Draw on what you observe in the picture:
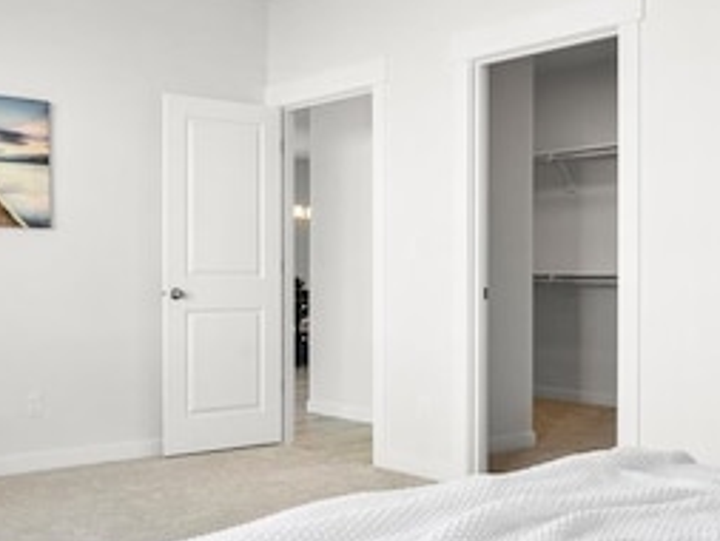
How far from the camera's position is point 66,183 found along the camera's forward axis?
5.06 meters

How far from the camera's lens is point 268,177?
5.88 meters

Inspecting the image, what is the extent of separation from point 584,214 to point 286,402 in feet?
10.8

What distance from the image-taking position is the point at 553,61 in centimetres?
760

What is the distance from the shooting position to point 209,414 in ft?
18.2

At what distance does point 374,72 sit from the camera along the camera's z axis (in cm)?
530

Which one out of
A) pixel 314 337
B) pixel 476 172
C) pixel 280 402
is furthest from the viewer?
pixel 314 337

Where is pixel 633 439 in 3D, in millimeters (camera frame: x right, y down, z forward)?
(1119, 709, 4208)

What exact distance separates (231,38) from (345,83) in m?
0.87

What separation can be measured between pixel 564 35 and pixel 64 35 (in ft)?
8.47

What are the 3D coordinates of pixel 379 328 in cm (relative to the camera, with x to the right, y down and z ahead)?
(9, 31, 525)

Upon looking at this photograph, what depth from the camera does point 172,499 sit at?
437 centimetres

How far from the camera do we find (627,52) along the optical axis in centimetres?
425

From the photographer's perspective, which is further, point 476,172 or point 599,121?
point 599,121

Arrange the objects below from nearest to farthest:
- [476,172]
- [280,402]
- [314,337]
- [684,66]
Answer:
[684,66] → [476,172] → [280,402] → [314,337]

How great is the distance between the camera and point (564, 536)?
64.3 inches

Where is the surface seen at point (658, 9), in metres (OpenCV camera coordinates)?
(1.20, -1.07, 4.16)

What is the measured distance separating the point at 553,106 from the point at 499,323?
2.67m

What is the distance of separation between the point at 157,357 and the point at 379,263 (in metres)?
1.39

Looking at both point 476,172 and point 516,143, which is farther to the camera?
point 516,143

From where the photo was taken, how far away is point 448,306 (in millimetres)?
4905

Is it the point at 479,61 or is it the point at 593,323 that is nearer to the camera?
the point at 479,61

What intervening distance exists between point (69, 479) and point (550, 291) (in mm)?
4724
